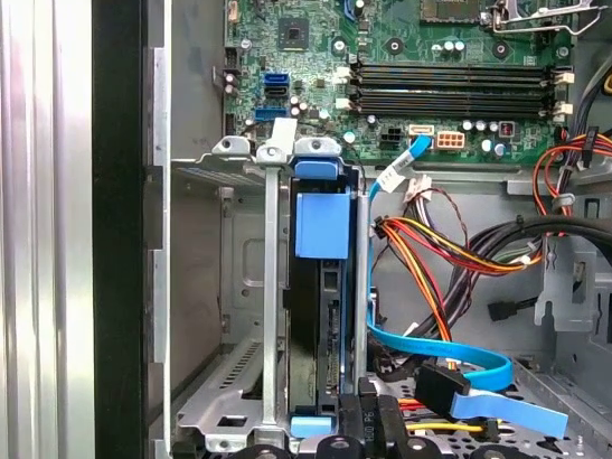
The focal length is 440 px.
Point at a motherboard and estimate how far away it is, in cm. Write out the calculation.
Location: (380, 57)
Endpoints: (225, 64), (567, 67)
Span in pixels = √((567 - 225)² + (67 - 64)²) = 342 px
Actual span ≈ 23.8 cm
Distance = focal length × actual span / span in pixels = 440 × 23.8 / 342 = 30.6 cm
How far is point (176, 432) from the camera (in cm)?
17.9
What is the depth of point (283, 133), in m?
0.259
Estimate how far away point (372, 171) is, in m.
0.328
